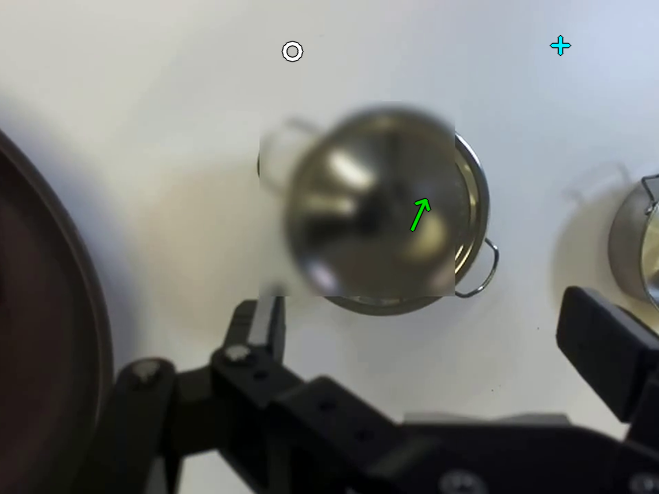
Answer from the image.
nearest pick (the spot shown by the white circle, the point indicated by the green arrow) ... point indicated by the green arrow
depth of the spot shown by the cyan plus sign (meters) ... 0.301
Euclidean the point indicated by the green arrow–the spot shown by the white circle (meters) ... 0.122
